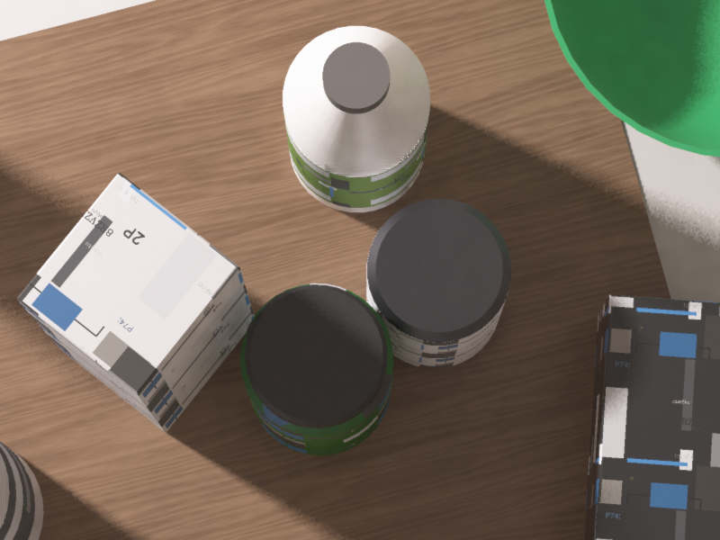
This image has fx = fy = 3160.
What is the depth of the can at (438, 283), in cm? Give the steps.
Actual size ≈ 6.5 cm
Opposite edges: (367, 283), (509, 283)
Apparent size = 509 - 367 = 142 px
Depth = focal length · actual size / apparent size = 3160 · 6.5 / 142 = 144.6 cm
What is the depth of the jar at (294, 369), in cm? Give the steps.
Actual size ≈ 6.8 cm
Opposite edges: (241, 369), (392, 369)
Apparent size = 392 - 241 = 151 px
Depth = focal length · actual size / apparent size = 3160 · 6.8 / 151 = 142.3 cm
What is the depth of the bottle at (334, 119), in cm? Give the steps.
Actual size ≈ 6.6 cm
Opposite edges: (284, 119), (428, 119)
Apparent size = 428 - 284 = 144 px
Depth = focal length · actual size / apparent size = 3160 · 6.6 / 144 = 144.8 cm
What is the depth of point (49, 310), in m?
1.359
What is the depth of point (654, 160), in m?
1.567
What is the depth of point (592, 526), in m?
1.483
